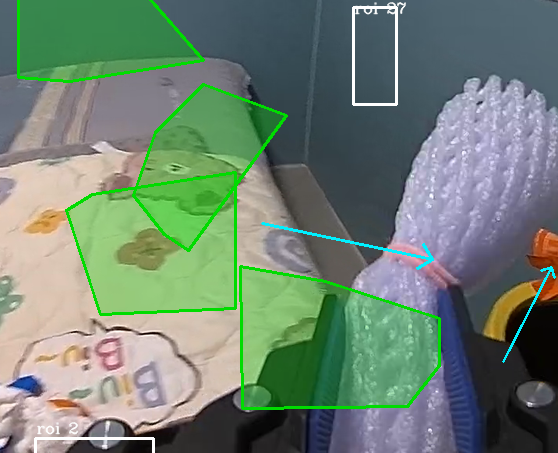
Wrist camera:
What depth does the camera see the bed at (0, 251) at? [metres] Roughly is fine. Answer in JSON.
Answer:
{"value_m": 0.59}
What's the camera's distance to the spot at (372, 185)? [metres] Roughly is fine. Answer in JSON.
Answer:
{"value_m": 1.31}
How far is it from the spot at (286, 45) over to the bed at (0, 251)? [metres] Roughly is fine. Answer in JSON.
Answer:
{"value_m": 1.39}
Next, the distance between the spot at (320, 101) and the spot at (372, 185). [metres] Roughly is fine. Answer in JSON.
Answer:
{"value_m": 0.54}
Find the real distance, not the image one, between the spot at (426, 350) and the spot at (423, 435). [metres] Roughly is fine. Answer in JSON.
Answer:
{"value_m": 0.02}
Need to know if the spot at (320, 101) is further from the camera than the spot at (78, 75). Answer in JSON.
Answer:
{"value": true}
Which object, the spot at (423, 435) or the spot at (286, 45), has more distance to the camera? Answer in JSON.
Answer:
{"value": "spot at (286, 45)"}
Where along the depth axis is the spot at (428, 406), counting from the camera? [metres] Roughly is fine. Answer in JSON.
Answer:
{"value_m": 0.09}
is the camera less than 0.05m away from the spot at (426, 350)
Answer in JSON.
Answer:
{"value": false}
